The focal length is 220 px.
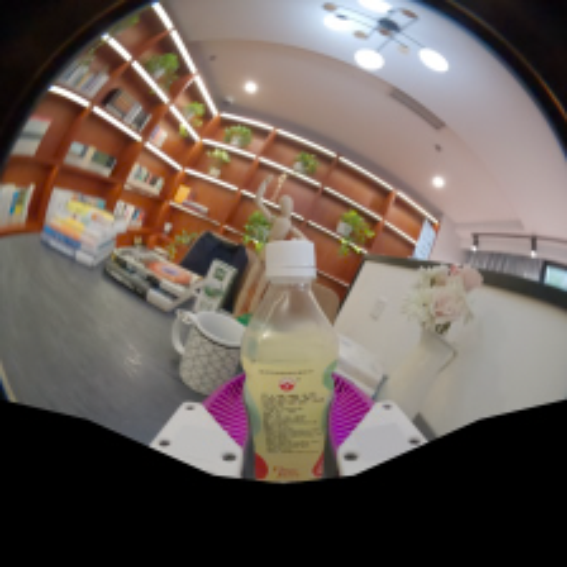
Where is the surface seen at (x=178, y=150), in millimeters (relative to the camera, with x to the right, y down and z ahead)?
(-1284, -1588, 2082)

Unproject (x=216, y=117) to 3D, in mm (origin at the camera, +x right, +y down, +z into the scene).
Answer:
(-836, -2010, 2034)

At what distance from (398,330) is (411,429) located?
76.3 centimetres

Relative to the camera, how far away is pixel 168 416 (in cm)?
19.1

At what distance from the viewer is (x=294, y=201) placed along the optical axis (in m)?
2.360

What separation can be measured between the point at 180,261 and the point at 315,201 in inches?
66.38

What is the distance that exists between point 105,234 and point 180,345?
39.4cm

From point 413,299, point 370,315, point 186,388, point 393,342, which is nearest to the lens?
point 186,388

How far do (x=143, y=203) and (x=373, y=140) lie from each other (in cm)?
260.3

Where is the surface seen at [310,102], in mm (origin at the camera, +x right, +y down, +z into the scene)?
(246, -1760, 1607)

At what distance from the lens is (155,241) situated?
2.398m

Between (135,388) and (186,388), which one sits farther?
(186,388)

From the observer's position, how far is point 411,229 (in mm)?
2427

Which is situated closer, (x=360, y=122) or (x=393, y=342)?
(x=393, y=342)

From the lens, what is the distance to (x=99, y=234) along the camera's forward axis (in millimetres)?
397

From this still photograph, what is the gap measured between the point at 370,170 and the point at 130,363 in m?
2.706

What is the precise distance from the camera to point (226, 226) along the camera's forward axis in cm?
239.4

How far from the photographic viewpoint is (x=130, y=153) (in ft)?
4.265

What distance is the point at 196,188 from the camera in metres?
2.353

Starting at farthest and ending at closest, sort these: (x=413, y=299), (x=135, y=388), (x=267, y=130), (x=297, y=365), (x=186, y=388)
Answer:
1. (x=267, y=130)
2. (x=413, y=299)
3. (x=186, y=388)
4. (x=135, y=388)
5. (x=297, y=365)

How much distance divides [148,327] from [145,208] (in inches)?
97.71

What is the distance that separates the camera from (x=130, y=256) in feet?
1.524

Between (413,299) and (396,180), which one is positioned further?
(396,180)
